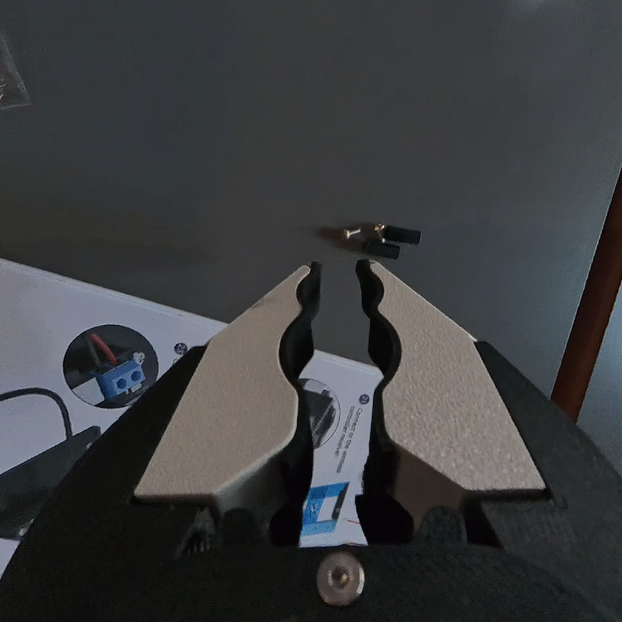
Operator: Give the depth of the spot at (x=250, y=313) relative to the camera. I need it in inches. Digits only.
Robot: 4.3
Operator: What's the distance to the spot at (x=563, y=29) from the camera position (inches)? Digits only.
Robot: 6.7
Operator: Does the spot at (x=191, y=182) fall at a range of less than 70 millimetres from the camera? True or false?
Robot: false
